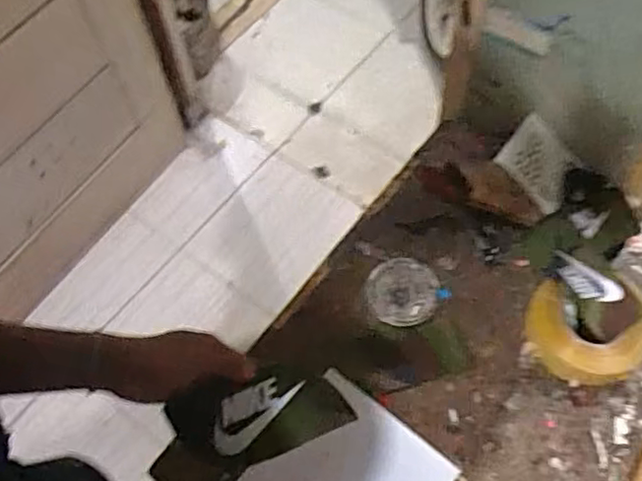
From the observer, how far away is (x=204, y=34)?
217.8 centimetres

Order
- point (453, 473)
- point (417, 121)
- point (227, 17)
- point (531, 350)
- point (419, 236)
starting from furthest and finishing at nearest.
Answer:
point (227, 17)
point (417, 121)
point (419, 236)
point (531, 350)
point (453, 473)

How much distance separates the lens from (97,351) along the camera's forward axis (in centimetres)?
56.2

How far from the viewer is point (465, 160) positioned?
0.994 meters

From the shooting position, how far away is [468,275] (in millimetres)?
953

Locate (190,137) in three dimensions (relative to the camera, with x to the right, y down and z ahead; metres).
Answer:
(-0.435, -0.343, 2.118)

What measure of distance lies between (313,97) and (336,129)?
0.183 meters

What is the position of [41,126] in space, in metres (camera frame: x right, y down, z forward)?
(-0.696, -0.284, 1.584)

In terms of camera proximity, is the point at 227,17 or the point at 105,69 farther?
the point at 227,17

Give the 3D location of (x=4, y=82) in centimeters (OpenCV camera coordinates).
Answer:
(-75.7, -37.8, 151.7)

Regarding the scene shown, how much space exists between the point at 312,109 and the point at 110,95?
2.333 ft

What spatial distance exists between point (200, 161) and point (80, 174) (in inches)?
17.97

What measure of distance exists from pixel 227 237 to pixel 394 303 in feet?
3.315

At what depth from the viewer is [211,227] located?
74.68 inches

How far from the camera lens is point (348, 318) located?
3.050ft

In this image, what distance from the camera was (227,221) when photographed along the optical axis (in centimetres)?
190.2

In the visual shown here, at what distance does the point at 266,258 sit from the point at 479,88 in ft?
3.011

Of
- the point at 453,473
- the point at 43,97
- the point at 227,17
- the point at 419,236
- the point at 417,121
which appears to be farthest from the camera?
the point at 227,17

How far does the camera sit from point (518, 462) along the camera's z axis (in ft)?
2.649

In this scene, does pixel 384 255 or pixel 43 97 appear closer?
pixel 384 255

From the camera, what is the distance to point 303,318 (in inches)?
36.92

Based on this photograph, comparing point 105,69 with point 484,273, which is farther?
point 105,69

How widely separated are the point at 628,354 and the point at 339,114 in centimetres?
143.2
